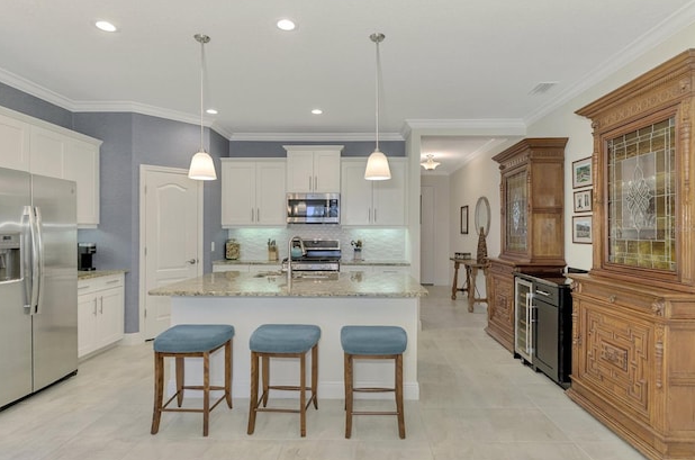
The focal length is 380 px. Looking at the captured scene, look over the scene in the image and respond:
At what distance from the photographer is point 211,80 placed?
150 inches

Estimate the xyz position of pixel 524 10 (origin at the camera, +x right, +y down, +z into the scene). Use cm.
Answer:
(120, -149, 257)

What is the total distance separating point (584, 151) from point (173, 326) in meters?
4.13

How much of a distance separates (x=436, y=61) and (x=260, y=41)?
152 centimetres

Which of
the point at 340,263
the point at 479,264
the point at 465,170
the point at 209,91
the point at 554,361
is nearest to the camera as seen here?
the point at 554,361

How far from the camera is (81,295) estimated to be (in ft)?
12.7

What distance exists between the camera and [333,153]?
5651 mm

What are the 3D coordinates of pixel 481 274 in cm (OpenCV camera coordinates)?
(249, 83, 705)

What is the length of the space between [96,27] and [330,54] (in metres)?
1.77

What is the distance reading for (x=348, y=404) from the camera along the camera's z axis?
254 centimetres

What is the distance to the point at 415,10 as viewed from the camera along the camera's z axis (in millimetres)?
2577

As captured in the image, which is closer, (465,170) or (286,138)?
(286,138)

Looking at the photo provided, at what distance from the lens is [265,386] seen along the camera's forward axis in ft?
9.64

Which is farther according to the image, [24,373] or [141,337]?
[141,337]

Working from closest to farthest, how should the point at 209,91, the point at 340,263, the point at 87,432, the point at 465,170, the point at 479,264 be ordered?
the point at 87,432, the point at 209,91, the point at 340,263, the point at 479,264, the point at 465,170

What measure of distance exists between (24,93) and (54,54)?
3.20 ft

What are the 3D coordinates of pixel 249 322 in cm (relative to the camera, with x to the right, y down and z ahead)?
(-80, 75, 311)

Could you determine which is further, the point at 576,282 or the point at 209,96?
the point at 209,96

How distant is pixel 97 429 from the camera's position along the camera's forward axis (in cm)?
269

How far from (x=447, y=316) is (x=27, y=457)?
17.2 ft

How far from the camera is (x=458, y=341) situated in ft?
15.8

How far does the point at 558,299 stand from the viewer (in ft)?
11.1

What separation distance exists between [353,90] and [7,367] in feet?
12.6
